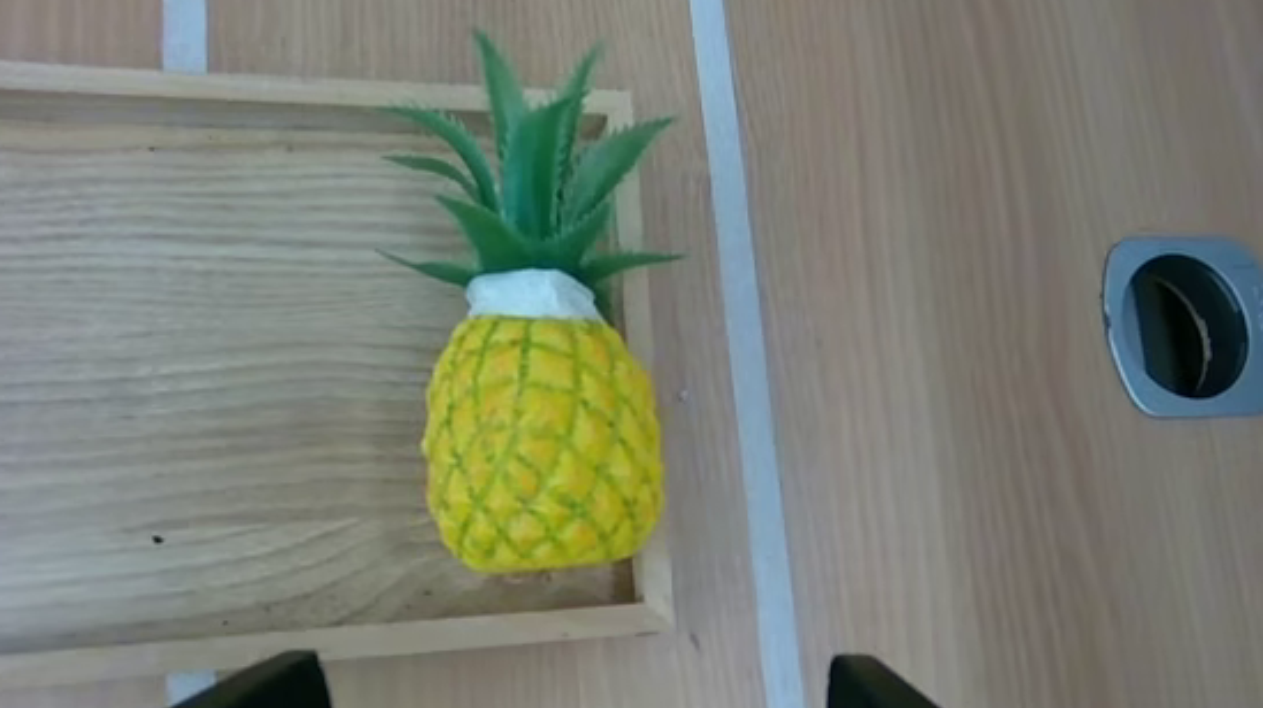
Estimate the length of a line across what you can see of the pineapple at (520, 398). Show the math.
Actual size ≈ 11.1 cm
Opposite edges: (511, 570), (537, 104)
Size in the image = √((537 − 511)² + (570 − 104)²) = 467 px
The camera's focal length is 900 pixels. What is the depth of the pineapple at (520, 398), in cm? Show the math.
Depth = focal length × actual size / size in the image = 900 × 11.1 / 467 = 21.4 cm
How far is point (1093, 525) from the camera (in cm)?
30.5
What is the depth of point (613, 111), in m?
0.27
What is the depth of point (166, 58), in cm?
26.4
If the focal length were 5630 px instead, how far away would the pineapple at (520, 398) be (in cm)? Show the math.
Depth = focal length × actual size / size in the image = 5630 × 11.1 / 467 = 133.8 cm
